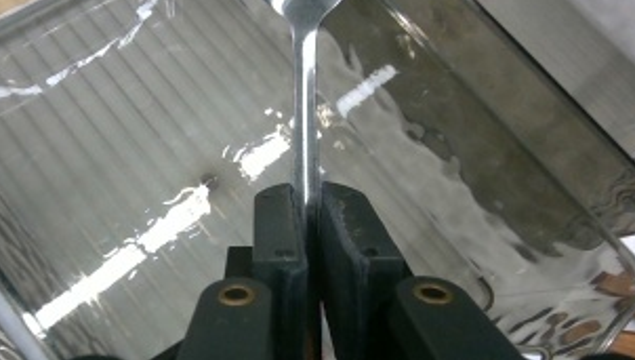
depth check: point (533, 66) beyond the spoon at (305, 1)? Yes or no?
Yes.

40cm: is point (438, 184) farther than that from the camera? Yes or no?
No.

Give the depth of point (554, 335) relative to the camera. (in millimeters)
170

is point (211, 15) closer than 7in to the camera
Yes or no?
No.

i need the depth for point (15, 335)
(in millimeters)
166

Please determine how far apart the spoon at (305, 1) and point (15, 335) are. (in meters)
0.168

